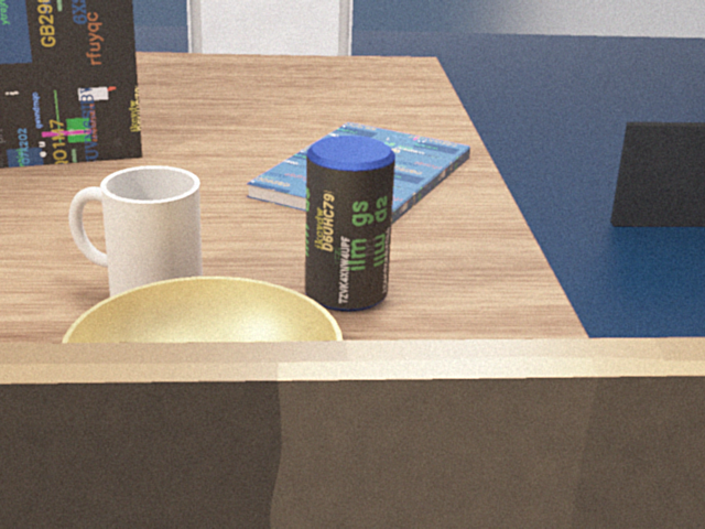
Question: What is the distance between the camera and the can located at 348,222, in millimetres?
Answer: 727 mm

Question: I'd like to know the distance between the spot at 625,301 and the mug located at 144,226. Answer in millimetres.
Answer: 2199 mm

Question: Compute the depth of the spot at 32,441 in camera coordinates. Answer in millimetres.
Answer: 269 mm

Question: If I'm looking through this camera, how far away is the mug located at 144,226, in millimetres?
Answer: 713 mm

